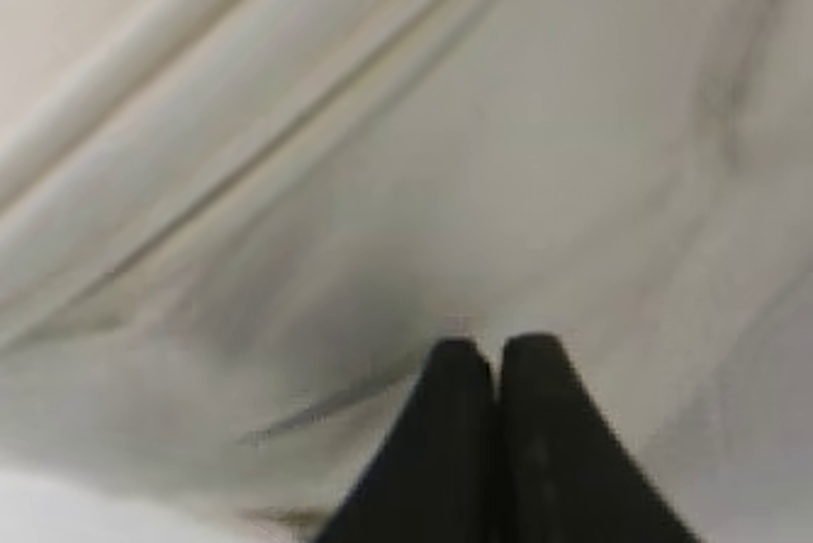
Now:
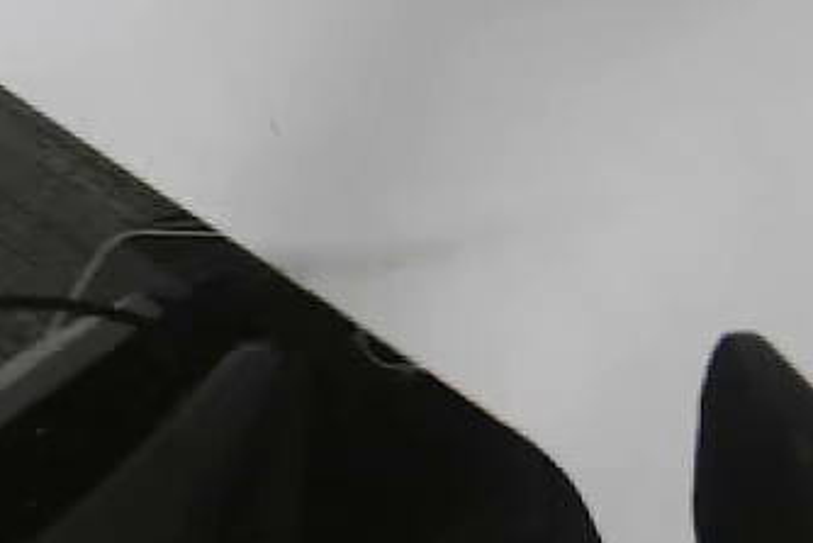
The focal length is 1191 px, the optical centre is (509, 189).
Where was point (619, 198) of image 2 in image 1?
out of view
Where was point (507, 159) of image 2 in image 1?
out of view
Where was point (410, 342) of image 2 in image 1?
out of view
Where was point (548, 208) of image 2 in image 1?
out of view
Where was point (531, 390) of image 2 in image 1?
out of view
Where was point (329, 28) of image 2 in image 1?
out of view
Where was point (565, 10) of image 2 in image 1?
out of view
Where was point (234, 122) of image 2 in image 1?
out of view
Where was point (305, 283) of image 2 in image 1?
out of view
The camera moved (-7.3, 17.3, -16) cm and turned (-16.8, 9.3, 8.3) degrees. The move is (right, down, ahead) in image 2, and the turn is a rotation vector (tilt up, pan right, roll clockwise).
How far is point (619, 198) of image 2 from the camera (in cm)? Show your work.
Match in image 1: out of view, so can't triangulate
Depth ≈ 31.2 cm
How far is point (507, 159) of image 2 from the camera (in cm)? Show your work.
Match in image 1: out of view, so can't triangulate
Depth ≈ 31.9 cm
